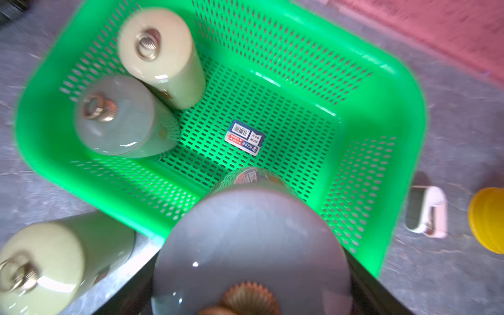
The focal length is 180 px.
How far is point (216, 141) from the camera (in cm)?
27.1
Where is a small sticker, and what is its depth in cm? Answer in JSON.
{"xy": [244, 137], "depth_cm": 27.1}
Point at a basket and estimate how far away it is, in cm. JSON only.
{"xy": [333, 100], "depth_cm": 26.2}
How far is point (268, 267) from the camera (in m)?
0.06
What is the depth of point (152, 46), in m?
0.18
